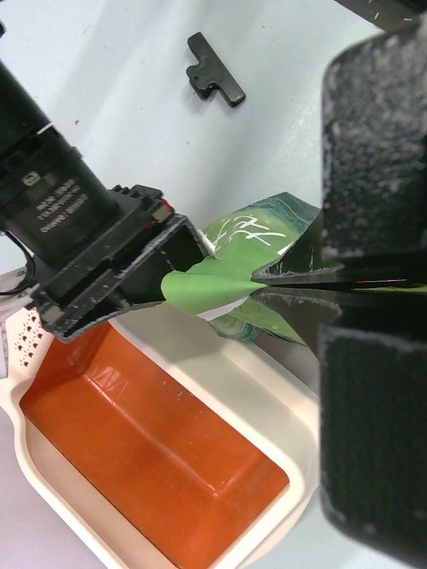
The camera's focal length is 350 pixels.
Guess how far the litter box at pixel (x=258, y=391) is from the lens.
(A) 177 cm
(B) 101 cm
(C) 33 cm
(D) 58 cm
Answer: C
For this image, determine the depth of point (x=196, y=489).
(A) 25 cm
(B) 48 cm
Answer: B
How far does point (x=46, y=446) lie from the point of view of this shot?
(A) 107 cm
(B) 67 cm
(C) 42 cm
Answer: C
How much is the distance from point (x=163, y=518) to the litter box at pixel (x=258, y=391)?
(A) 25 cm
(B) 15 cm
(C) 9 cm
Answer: A
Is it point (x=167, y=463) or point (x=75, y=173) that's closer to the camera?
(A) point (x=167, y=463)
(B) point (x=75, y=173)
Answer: B
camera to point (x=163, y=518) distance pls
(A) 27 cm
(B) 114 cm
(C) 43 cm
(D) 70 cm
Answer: C
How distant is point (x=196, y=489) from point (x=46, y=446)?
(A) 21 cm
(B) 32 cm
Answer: A
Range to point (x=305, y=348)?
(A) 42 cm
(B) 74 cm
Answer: A
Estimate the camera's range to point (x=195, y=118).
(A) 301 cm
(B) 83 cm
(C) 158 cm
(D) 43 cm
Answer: D
